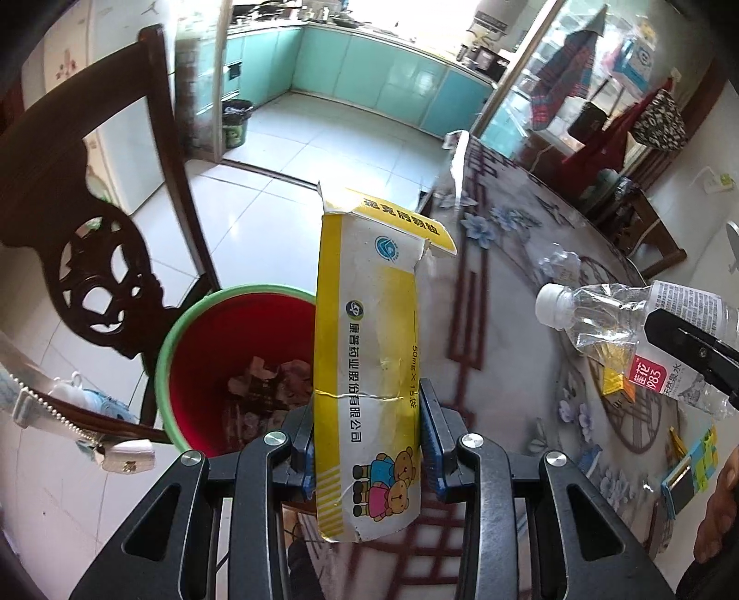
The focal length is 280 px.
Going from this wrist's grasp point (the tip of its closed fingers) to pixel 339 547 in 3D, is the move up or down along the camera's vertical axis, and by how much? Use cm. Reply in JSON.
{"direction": "down", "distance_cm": 15.7}

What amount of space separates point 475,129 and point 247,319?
44.42 inches

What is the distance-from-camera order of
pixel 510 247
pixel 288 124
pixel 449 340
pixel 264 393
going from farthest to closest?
pixel 288 124 → pixel 264 393 → pixel 510 247 → pixel 449 340

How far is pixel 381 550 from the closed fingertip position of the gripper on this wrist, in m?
0.150

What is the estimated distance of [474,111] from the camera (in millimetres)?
1833

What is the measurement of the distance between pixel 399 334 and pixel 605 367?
440 millimetres

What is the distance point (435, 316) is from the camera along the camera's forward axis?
0.910 feet

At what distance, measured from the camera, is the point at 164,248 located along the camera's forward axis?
3.281ft

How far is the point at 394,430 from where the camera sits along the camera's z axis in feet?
0.289

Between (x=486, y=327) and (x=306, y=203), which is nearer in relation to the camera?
(x=486, y=327)

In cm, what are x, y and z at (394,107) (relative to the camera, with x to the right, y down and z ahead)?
(22.0, -182.3, 207.1)

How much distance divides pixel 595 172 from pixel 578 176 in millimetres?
86

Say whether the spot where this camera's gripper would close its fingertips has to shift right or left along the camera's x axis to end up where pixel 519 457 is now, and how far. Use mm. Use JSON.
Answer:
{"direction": "right", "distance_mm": 47}

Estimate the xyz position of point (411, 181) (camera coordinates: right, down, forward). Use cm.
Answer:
(26.8, -84.8, 170.6)

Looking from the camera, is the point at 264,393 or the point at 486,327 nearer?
the point at 486,327

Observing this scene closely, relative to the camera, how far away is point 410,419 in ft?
0.305

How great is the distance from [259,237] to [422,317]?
110.0 cm

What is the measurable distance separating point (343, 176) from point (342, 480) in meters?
1.694

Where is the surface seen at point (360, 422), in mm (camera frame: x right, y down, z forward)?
(-3, 35, 84)

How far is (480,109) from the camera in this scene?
179.9 cm

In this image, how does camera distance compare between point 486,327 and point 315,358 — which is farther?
point 486,327

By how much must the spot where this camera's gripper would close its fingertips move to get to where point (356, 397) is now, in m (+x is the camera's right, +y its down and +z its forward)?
(-0.004, -0.008, -0.044)

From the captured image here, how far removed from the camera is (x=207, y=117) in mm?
1100

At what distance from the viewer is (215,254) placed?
1.066 meters

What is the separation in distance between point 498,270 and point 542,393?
6.54 inches

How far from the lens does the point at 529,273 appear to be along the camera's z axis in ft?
1.195

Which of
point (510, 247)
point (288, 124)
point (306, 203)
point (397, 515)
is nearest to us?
point (397, 515)
